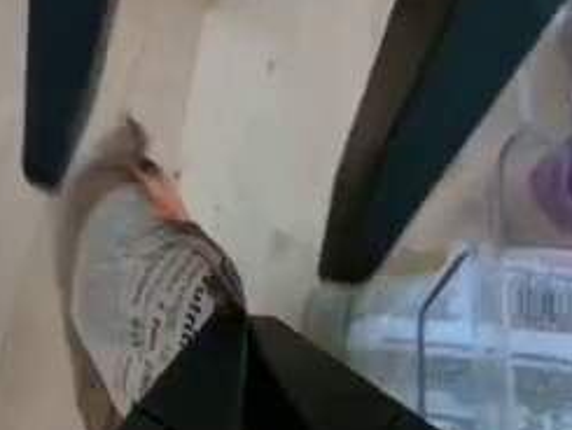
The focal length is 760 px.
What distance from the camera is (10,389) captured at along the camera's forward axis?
22.7 cm

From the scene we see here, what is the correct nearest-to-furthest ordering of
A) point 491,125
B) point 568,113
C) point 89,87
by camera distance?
1. point 89,87
2. point 491,125
3. point 568,113

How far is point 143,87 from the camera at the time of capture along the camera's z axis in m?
0.307

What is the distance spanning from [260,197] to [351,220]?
229mm

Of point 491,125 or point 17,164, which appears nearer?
point 17,164

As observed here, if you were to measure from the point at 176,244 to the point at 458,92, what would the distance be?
0.057 m

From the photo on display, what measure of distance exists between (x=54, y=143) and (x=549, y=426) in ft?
0.660

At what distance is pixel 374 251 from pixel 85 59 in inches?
1.60

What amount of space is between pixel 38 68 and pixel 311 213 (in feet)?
0.832

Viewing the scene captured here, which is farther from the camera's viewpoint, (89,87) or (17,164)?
(17,164)

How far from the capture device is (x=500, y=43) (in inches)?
3.63

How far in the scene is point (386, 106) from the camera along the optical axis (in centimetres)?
9.9

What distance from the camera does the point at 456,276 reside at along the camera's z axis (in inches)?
10.57

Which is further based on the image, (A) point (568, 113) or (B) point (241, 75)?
(A) point (568, 113)

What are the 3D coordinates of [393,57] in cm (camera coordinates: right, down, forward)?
(1.4, -2.2, 10.8)

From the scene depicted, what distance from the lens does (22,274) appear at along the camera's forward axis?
244 millimetres

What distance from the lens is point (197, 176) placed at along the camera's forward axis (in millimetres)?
305

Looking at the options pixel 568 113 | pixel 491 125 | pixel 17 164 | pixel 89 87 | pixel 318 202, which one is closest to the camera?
pixel 89 87

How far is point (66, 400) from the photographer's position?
0.236 m

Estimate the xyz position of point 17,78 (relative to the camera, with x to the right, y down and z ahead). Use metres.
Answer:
(-0.102, -0.052, 0.273)

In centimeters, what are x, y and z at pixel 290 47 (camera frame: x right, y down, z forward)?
(0.1, -8.1, 36.9)

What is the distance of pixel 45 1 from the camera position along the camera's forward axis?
0.271ft

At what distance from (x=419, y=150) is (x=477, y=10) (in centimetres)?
1.7
